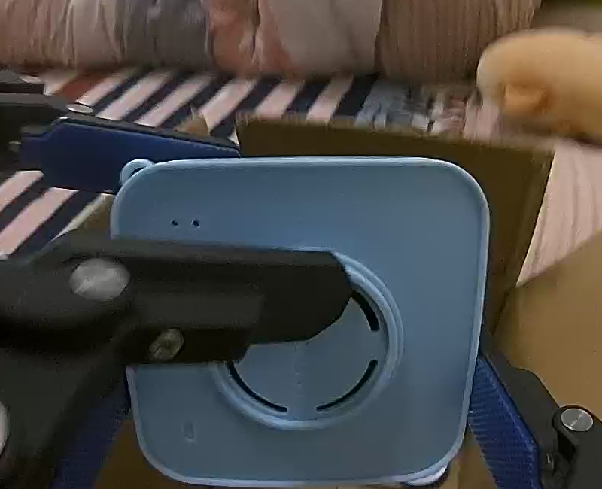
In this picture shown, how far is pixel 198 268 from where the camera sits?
0.065 m

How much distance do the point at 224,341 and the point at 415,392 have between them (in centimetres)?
4.8

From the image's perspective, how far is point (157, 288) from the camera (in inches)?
2.43

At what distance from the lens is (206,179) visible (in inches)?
3.43

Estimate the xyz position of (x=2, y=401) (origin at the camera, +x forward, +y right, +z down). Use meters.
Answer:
(0.038, -0.030, 0.017)

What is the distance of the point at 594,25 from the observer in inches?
20.28

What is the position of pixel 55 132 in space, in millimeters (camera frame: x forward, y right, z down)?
(96, -58, -25)

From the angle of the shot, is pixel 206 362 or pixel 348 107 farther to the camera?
pixel 348 107

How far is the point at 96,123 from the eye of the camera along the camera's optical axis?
0.100m

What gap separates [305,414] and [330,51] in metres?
0.573

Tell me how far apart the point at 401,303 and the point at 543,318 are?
10.8cm

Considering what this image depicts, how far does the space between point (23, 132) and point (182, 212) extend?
0.156 feet

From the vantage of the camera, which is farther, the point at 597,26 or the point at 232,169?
the point at 597,26

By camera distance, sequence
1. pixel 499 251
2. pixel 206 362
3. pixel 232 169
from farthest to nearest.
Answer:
pixel 499 251 > pixel 232 169 > pixel 206 362

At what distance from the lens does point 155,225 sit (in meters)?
0.089

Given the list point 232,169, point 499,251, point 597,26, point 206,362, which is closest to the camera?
point 206,362

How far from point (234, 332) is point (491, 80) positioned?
0.400 m

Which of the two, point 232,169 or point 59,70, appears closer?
point 232,169

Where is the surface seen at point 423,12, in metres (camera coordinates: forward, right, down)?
(0.504, 0.153, -0.282)

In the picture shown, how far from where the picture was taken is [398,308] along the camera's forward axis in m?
0.090

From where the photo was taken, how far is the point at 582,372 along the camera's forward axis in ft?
0.434

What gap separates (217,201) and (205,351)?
0.111ft

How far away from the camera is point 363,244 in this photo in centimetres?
8.8
